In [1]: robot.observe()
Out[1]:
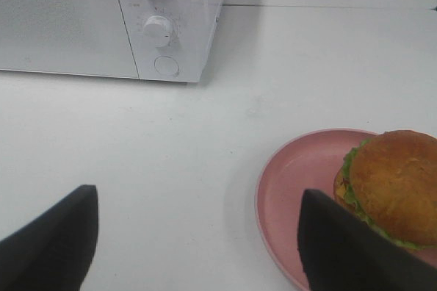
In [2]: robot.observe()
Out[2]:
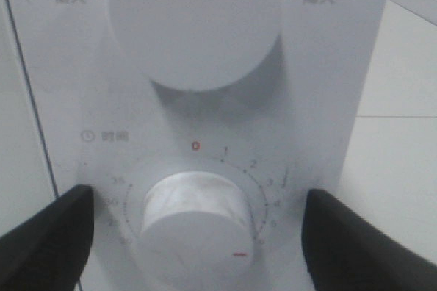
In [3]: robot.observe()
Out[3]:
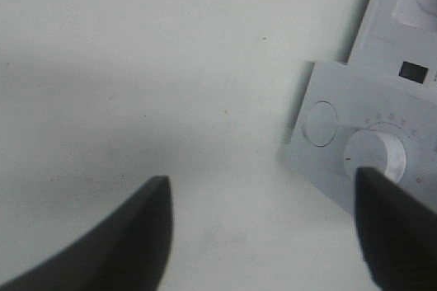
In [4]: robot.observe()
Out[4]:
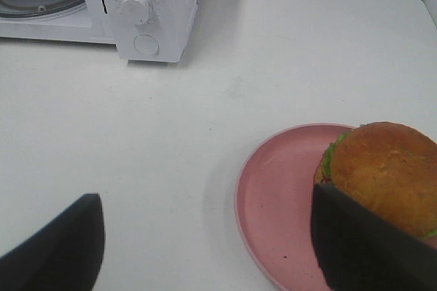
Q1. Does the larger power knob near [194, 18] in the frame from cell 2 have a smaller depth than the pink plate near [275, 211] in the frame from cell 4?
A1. Yes

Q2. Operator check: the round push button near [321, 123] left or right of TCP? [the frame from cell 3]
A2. right

